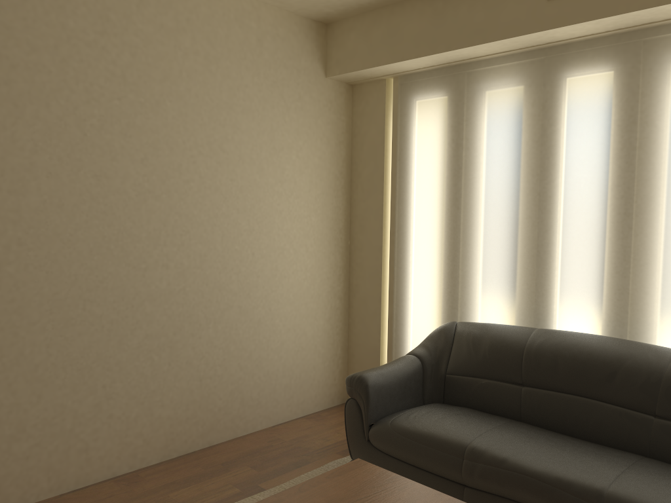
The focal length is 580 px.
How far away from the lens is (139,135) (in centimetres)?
340

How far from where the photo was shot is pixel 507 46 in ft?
11.6

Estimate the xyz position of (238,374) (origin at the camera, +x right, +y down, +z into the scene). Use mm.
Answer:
(-669, 850, 4021)

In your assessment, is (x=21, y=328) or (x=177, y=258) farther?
(x=177, y=258)

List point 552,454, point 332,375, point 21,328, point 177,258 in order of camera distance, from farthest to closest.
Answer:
point 332,375
point 177,258
point 21,328
point 552,454

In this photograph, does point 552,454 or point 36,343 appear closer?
point 552,454

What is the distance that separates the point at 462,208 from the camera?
13.0ft

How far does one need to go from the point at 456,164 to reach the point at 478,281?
82 cm

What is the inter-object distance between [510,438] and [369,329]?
188 centimetres

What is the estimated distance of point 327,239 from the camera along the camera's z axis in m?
4.56

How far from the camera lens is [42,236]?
10.0ft

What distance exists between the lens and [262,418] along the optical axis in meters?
4.19

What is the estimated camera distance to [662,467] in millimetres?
2583

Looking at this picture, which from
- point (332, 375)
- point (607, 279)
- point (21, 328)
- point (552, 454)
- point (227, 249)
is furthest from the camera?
point (332, 375)

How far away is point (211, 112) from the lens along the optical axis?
3.74 m

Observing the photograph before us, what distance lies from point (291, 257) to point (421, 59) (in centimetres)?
166

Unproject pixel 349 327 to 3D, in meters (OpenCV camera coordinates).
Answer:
(0.12, 0.63, 4.78)

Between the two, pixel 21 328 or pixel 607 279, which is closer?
pixel 21 328

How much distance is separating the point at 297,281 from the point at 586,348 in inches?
82.0

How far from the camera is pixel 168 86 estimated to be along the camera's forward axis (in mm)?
3518

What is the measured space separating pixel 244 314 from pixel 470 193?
1.75 meters

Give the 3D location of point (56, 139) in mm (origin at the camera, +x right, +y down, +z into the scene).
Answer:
(-1478, -594, 3073)

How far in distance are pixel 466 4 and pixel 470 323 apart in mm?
1984
